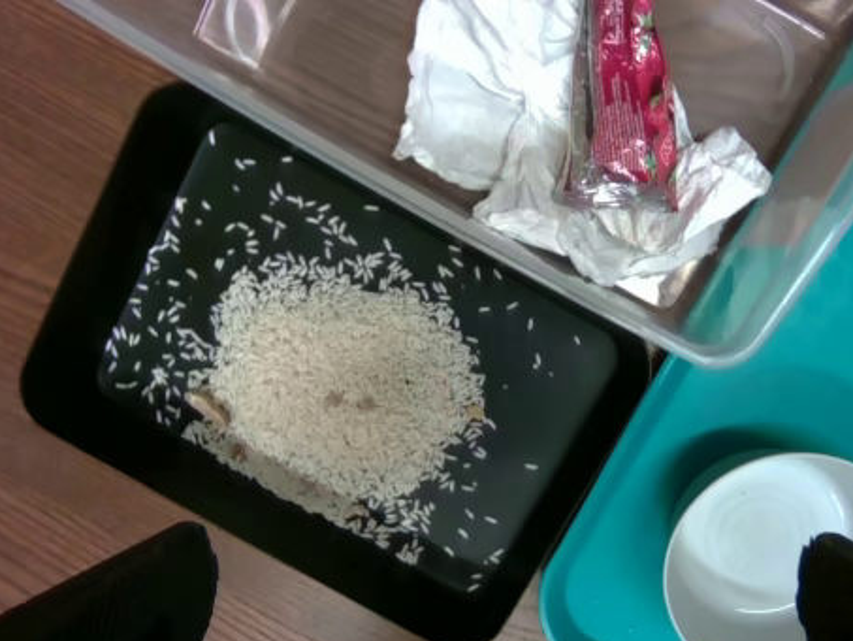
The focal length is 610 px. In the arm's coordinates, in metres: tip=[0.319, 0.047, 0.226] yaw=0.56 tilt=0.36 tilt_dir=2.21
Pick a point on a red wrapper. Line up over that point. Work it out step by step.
Red wrapper: pixel (618, 163)
Going straight down, the gripper lands at: (523, 364)
Offset right in the image ~ 0.040 m
Offset up in the image ~ 0.094 m
Image right, in the arm's axes = (cos(yaw), sin(yaw)) = (cos(0.56), sin(0.56)) = (0.847, 0.531)
Image up, in the arm's axes = (-sin(yaw), cos(yaw)) = (-0.531, 0.847)
Move = offset right * image right + offset up * image up = 0.040 * (0.847, 0.531) + 0.094 * (-0.531, 0.847) = (-0.016, 0.101) m
Target = tip + move = (0.319, 0.047) + (-0.016, 0.101) = (0.303, 0.148) m
Distance to move = sqrt((-0.016)**2 + 0.101**2) = 0.102 m
Already lined up (within 0.02 m)? 0.102 >= 0.02, so no
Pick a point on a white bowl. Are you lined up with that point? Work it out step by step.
White bowl: pixel (795, 496)
Going straight down, the gripper lands at: (523, 364)
Offset right in the image ~ 0.145 m
Offset up in the image ~ -0.068 m
Image right, in the arm's axes = (cos(yaw), sin(yaw)) = (cos(0.56), sin(0.56)) = (0.847, 0.531)
Image up, in the arm's axes = (-sin(yaw), cos(yaw)) = (-0.531, 0.847)
Move = offset right * image right + offset up * image up = 0.145 * (0.847, 0.531) + (-0.068) * (-0.531, 0.847) = (0.159, 0.019) m
Target = tip + move = (0.319, 0.047) + (0.159, 0.019) = (0.478, 0.066) m
Distance to move = sqrt(0.159**2 + 0.019**2) = 0.160 m
Lined up (within 0.02 m)? 0.160 >= 0.02, so no
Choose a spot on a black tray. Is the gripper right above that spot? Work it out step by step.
Black tray: pixel (456, 615)
Going straight down, the gripper lands at: (523, 364)
Offset right in the image ~ -0.035 m
Offset up in the image ~ -0.136 m
Image right, in the arm's axes = (cos(yaw), sin(yaw)) = (cos(0.56), sin(0.56)) = (0.847, 0.531)
Image up, in the arm's axes = (-sin(yaw), cos(yaw)) = (-0.531, 0.847)
Move = offset right * image right + offset up * image up = -0.035 * (0.847, 0.531) + (-0.136) * (-0.531, 0.847) = (0.043, -0.134) m
Target = tip + move = (0.319, 0.047) + (0.043, -0.134) = (0.362, -0.087) m
Distance to move = sqrt(0.043**2 + (-0.134)**2) = 0.141 m
Lined up (within 0.02 m)? 0.141 >= 0.02, so no
